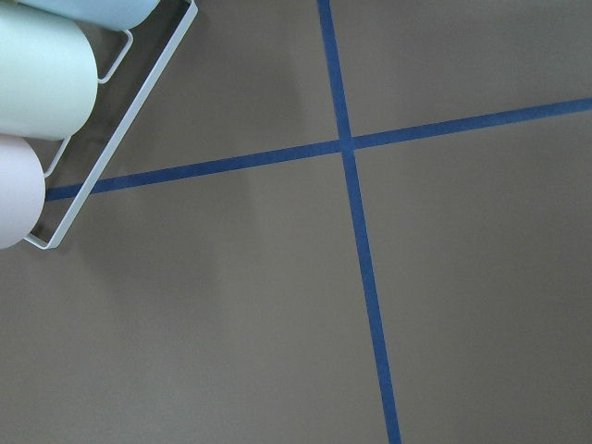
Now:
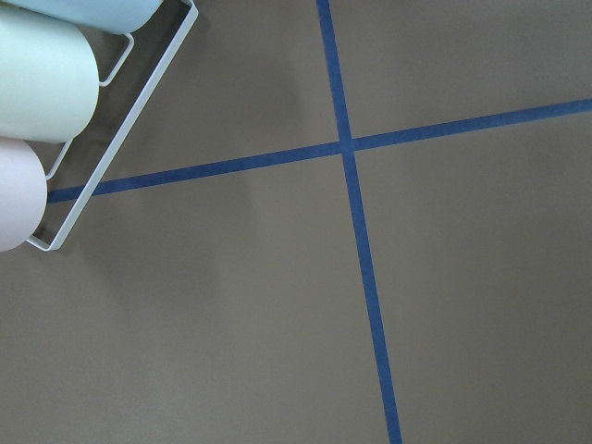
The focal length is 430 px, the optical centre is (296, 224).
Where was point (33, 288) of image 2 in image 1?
[31, 286]
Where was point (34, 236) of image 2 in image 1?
[32, 234]
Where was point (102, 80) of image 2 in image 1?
[100, 77]
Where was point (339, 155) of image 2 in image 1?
[339, 154]
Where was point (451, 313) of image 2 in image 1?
[451, 312]
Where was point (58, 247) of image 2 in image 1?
[56, 245]
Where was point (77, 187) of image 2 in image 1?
[75, 185]
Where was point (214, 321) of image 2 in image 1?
[213, 320]
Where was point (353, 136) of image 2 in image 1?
[353, 134]
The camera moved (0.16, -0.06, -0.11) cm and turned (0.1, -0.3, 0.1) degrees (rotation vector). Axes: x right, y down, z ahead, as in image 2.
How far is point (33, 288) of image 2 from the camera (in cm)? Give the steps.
Match in image 1: (31, 286)
Lens distortion: small
Corrected for the turn = (31, 286) rotated by (-0.1, 0.3, -0.1) degrees = (34, 287)
Shift in x = 34 - 33 = 1 px, too small to triangulate
Depth ≈ 35.0 cm
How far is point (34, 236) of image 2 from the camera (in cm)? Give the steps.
Match in image 1: (32, 234)
Lens distortion: small
Corrected for the turn = (32, 234) rotated by (-0.1, 0.3, -0.1) degrees = (35, 235)
Shift in x = 35 - 34 = 1 px, too small to triangulate
Depth ≈ 34.7 cm
